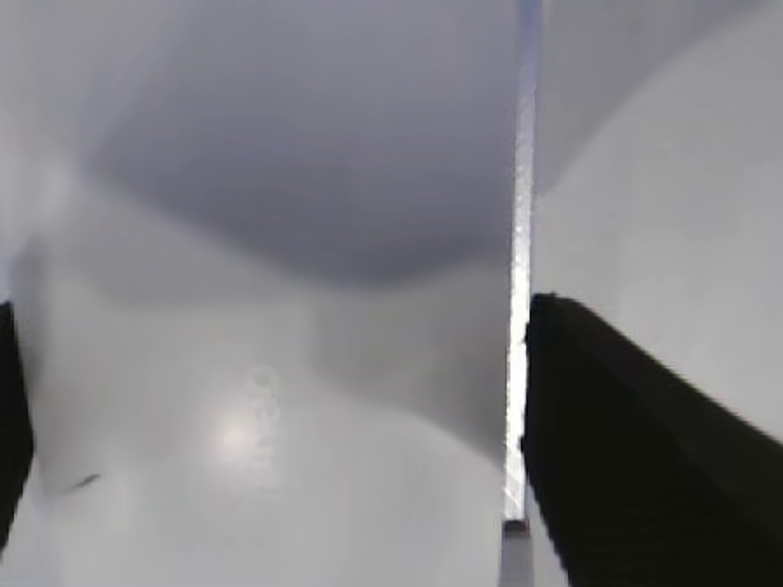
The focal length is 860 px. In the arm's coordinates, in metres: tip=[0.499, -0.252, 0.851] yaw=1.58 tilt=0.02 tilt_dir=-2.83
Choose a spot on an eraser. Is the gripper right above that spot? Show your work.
Eraser: at (254, 189)
Going straight down, the gripper lands at: (275, 354)
Gap right in the image ≈ -0.003 m
Gap up in the image ≈ 0.029 m
Image right, in the arm's axes = (cos(yaw), sin(yaw)) = (cos(1.58), sin(1.58)) = (-0.009, 1.000)
Image up, in the arm's axes = (-sin(yaw), cos(yaw)) = (-1.000, -0.009)
Move = gap right × image right + gap up × image up = -0.003 × (-0.009, 1.000) + 0.029 × (-1.000, -0.009) = (-0.029, -0.003) m
Goal = tip + move = (0.499, -0.252) + (-0.029, -0.003) = (0.470, -0.255) m
Distance to move = √((-0.029)² + (-0.003)²) = 0.029 m
Lined up (within 0.02 m)? 0.029 ≥ 0.02, so no
